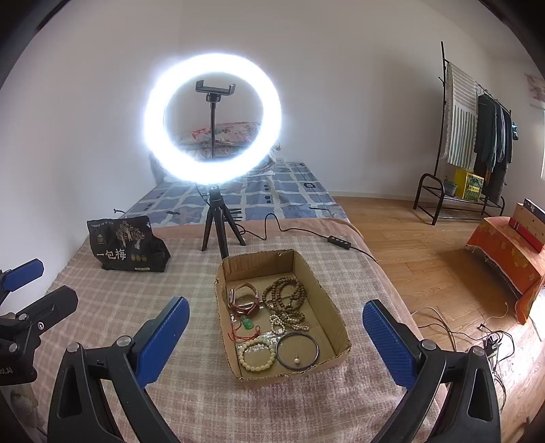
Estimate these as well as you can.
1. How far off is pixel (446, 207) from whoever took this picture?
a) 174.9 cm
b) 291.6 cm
a) 174.9 cm
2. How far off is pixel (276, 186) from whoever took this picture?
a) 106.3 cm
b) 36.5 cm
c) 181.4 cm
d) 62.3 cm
a) 106.3 cm
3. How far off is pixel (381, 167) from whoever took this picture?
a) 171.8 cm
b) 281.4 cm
a) 171.8 cm
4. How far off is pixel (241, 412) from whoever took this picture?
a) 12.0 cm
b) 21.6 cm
b) 21.6 cm
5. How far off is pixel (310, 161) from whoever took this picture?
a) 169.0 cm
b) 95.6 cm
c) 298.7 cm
a) 169.0 cm
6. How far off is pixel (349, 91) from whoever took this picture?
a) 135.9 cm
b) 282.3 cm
a) 135.9 cm
